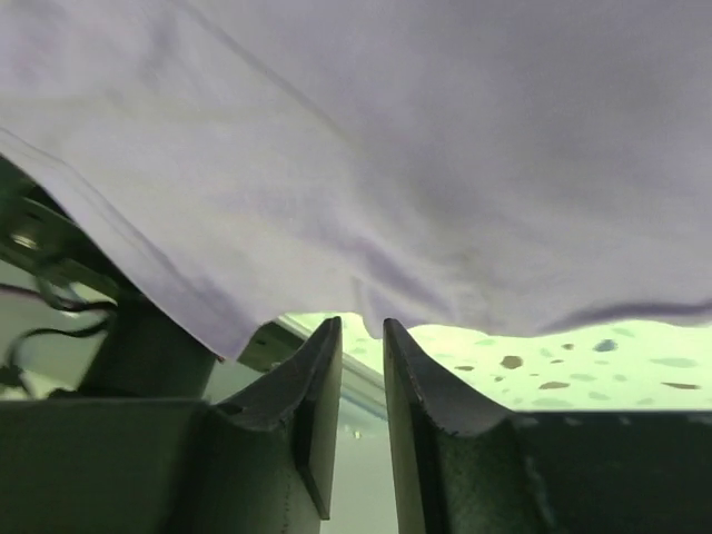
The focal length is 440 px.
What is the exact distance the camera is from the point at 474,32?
10.8cm

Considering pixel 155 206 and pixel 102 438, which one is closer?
pixel 102 438

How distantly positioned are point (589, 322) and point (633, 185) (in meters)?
0.08

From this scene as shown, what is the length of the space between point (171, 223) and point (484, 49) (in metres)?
0.16

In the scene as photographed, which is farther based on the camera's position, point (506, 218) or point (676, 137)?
point (506, 218)

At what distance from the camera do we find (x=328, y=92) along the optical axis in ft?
0.43

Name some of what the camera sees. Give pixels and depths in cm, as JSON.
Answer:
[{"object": "lilac cloth", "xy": [446, 145], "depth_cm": 14.2}]

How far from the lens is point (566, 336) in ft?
0.74

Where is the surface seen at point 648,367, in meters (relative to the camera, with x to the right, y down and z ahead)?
(0.154, 0.051, 0.236)

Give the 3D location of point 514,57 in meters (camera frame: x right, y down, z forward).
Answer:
(0.038, -0.056, 0.112)

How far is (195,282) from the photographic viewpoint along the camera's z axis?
24.0cm

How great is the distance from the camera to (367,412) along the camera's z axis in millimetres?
403

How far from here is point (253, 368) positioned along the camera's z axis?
335 millimetres

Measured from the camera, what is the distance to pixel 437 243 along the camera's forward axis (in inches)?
7.17

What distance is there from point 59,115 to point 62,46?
0.04 m

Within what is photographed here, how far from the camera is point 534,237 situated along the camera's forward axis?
16.6 cm

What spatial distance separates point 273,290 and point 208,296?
39 millimetres

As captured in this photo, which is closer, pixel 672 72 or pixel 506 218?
pixel 672 72
